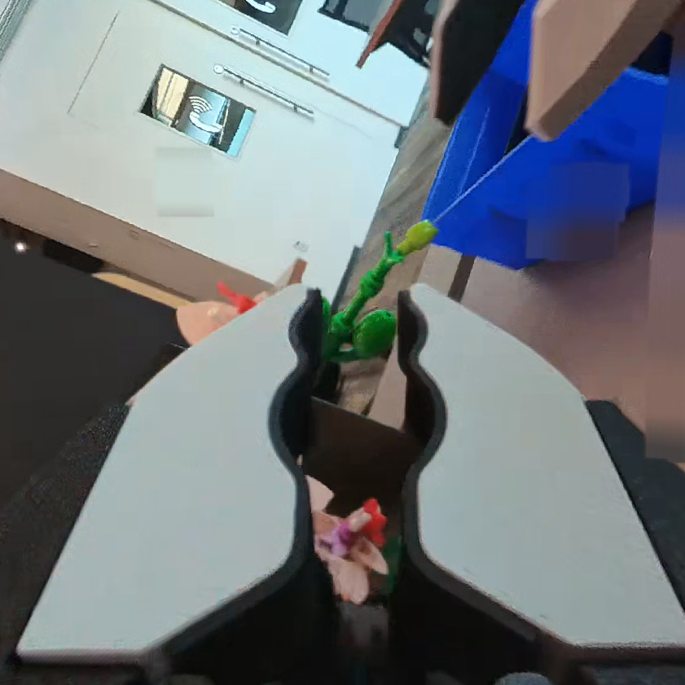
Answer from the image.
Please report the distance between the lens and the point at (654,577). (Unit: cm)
Roughly 6.9 centimeters from the viewpoint.

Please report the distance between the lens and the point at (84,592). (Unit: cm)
Roughly 7.0 centimeters from the viewpoint.

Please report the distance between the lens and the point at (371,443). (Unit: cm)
Roughly 46.7 centimeters from the viewpoint.

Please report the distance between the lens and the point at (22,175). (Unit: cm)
Roughly 465.1 centimeters from the viewpoint.

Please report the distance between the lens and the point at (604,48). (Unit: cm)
Roughly 11.7 centimeters from the viewpoint.

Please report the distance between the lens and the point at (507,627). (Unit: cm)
Roughly 6.5 centimeters from the viewpoint.

